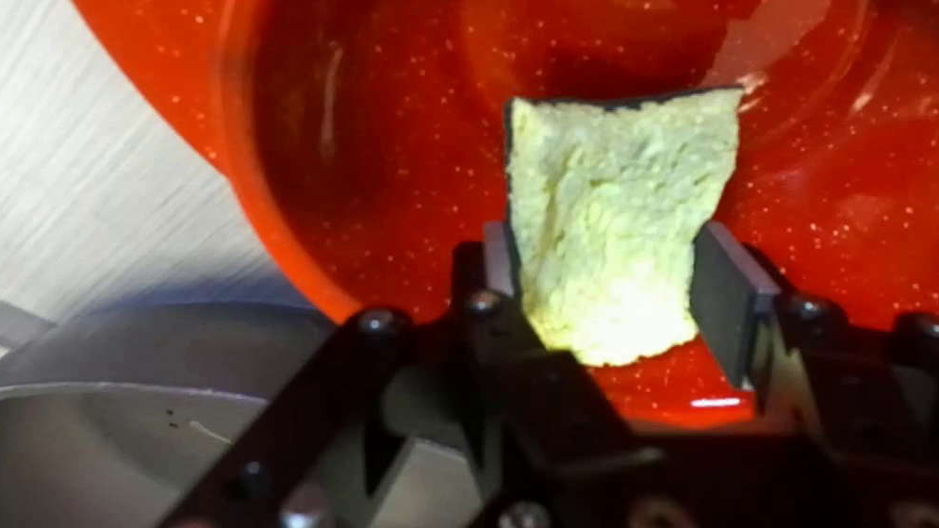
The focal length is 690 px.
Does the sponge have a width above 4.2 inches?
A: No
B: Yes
A
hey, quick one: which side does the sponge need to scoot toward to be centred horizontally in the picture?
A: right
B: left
B
